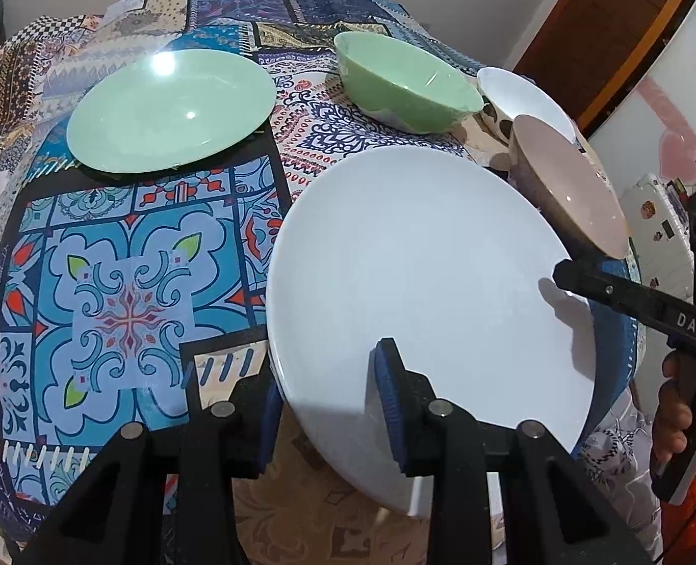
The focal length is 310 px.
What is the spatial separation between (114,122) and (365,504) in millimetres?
313

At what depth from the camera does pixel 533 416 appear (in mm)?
129

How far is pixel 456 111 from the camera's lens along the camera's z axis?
204mm

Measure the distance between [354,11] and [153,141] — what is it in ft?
1.612

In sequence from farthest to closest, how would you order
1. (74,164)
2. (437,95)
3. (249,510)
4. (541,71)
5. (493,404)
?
(541,71) > (437,95) > (74,164) > (493,404) > (249,510)

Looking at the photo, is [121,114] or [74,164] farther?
[121,114]

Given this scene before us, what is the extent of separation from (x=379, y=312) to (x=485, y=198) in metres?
0.108

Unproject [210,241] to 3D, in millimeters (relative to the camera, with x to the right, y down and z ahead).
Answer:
(-76, -23, 161)

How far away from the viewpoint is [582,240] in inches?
6.96

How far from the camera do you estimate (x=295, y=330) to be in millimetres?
111

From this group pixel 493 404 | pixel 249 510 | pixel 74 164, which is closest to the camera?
pixel 249 510

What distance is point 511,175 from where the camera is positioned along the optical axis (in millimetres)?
224

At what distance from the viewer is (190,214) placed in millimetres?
165

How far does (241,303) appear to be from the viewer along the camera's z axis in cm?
15.1

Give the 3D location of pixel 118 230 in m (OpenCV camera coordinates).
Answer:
(-0.137, -0.030, 0.148)

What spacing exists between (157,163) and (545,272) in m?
0.264

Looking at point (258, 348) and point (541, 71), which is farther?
point (541, 71)

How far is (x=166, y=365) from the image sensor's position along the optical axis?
129mm

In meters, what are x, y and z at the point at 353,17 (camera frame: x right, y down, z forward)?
(0.016, -0.472, 0.411)

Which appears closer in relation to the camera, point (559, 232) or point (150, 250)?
point (150, 250)

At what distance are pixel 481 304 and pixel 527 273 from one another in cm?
4.8

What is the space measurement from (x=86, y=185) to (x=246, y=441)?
0.205m

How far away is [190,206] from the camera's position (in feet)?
0.546
